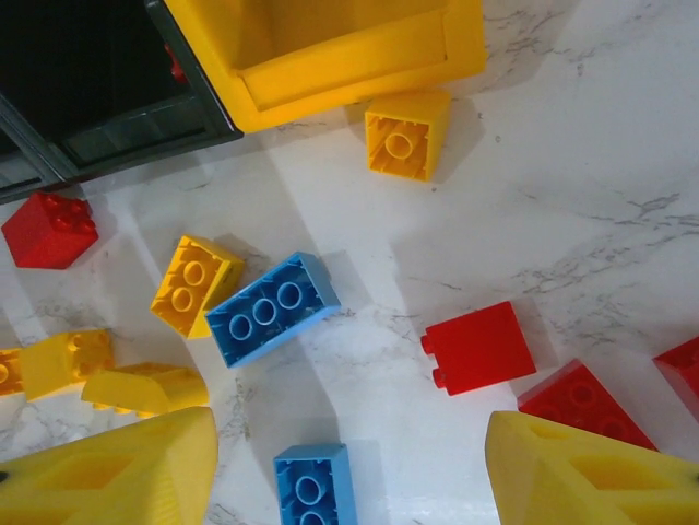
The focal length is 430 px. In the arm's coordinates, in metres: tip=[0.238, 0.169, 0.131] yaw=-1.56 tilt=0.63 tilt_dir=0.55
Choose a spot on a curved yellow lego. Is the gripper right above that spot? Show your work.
Curved yellow lego: pixel (149, 388)
Where the gripper would land: (436, 370)
Error right in the image: about -0.146 m
Error up in the image: about -0.014 m
Image right, in the arm's axes = (cos(yaw), sin(yaw)) = (cos(-1.56), sin(-1.56)) = (0.011, -1.000)
Image up, in the arm's axes = (-sin(yaw), cos(yaw)) = (1.000, 0.011)
Move = error right * image right + error up * image up = -0.146 * (0.011, -1.000) + (-0.014) * (1.000, 0.011) = (-0.016, 0.146) m
Target = tip + move = (0.238, 0.169) + (-0.016, 0.146) = (0.222, 0.315) m
Distance to move = sqrt((-0.016)^2 + 0.146^2) = 0.147 m
Lined up (within 0.02 m)? 0.147 >= 0.02, so no
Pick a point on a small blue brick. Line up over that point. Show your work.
Small blue brick: pixel (295, 295)
Where the gripper would land: (436, 370)
Error right in the image: about -0.070 m
Error up in the image: about 0.034 m
Image right, in the arm's axes = (cos(yaw), sin(yaw)) = (cos(-1.56), sin(-1.56)) = (0.011, -1.000)
Image up, in the arm's axes = (-sin(yaw), cos(yaw)) = (1.000, 0.011)
Move = error right * image right + error up * image up = -0.070 * (0.011, -1.000) + 0.034 * (1.000, 0.011) = (0.033, 0.070) m
Target = tip + move = (0.238, 0.169) + (0.033, 0.070) = (0.271, 0.239) m
Distance to move = sqrt(0.033^2 + 0.070^2) = 0.077 m
Already lined up (within 0.02 m)? 0.077 >= 0.02, so no
